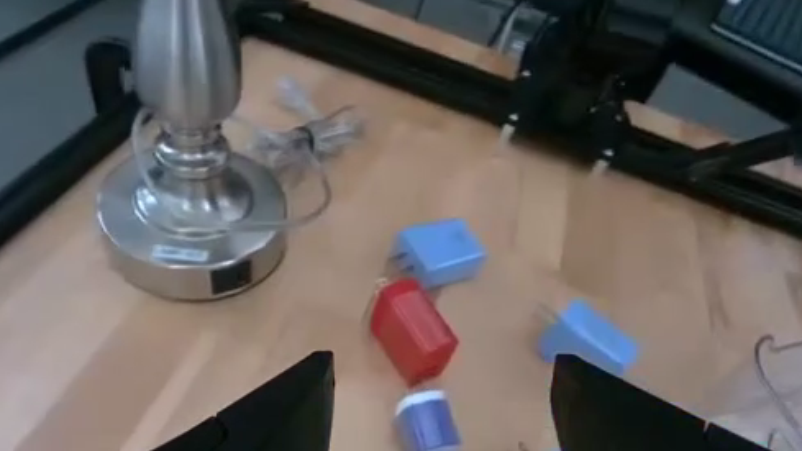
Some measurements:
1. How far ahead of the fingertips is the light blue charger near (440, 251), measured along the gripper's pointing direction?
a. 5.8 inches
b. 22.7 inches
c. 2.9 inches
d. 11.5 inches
d
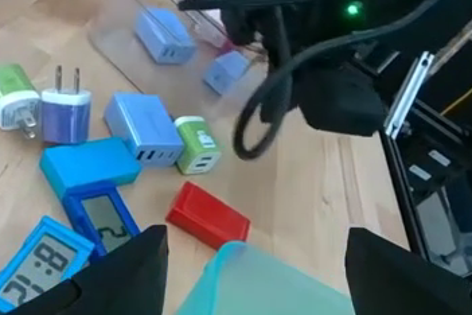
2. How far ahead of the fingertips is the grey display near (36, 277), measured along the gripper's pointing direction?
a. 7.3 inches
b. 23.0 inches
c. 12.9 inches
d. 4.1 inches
d
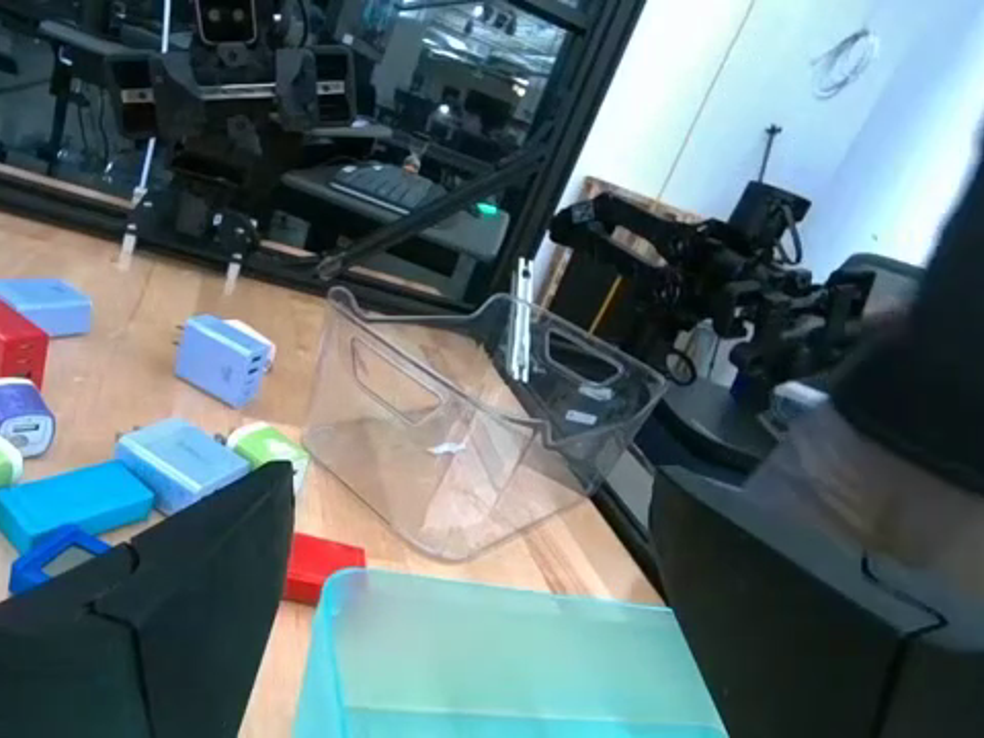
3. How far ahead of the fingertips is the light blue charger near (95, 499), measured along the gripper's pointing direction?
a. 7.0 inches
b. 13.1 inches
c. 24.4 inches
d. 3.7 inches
a
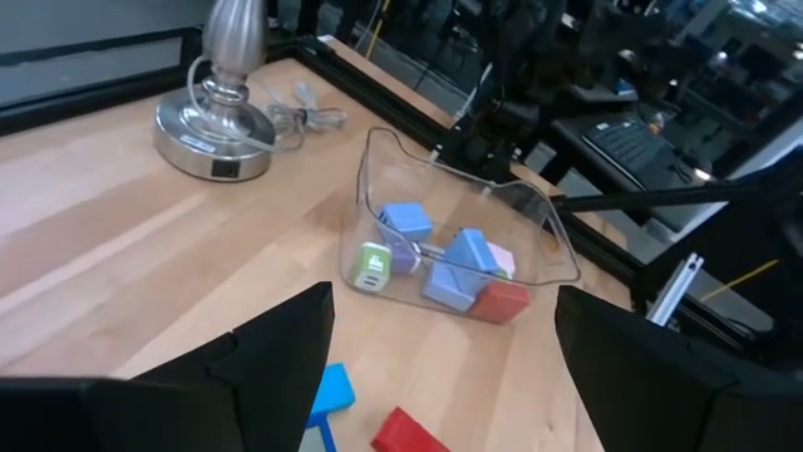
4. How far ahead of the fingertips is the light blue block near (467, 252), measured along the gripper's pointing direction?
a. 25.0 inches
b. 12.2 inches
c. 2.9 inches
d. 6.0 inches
b
